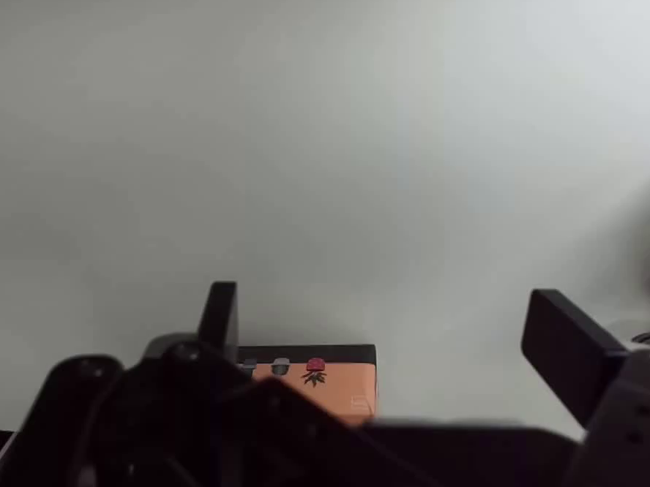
* **shallower of the spot at pixel column 45, row 454 and the bare tabletop at pixel column 288, row 162:** the spot at pixel column 45, row 454
* **distance from camera to the spot at pixel column 428, row 238:** 0.628 metres
* **the box at pixel column 324, row 382 depth (from camera):** 0.655 metres
* **depth to the spot at pixel column 5, row 346:** 0.768 metres
* **foreground pick, the spot at pixel column 407, row 186 vs the spot at pixel column 325, row 16:** the spot at pixel column 325, row 16
* **the spot at pixel column 45, row 454 to the box at pixel column 324, row 382 dist:** 0.591 metres
* **the spot at pixel column 576, row 168 or the spot at pixel column 429, row 482 farther away:** the spot at pixel column 576, row 168
* **the bare tabletop at pixel column 288, row 162 ↔ the spot at pixel column 576, row 168 distance:** 0.300 metres
